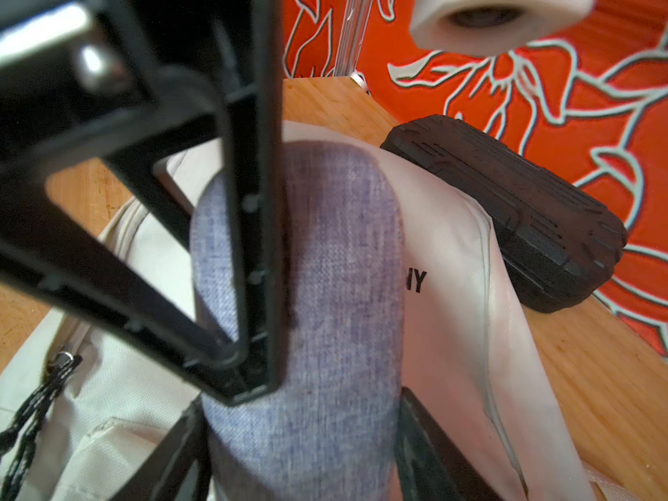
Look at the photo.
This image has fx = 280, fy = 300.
Query: Locate a black ribbed hard case and estimate the distance from the camera (millimetres). Format: JSON
Result: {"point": [520, 216], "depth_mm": 288}
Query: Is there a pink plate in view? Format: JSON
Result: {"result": false}
Query: Could you tell me how far apart point x=365, y=325 and the grey woven fabric pouch at x=338, y=269 really are in millimetres? Format: JSON
Result: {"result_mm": 17}
Query: Tell me how far it is between point x=191, y=395 and point x=32, y=355. I need it in millimetres. Format: JSON
Result: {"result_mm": 98}
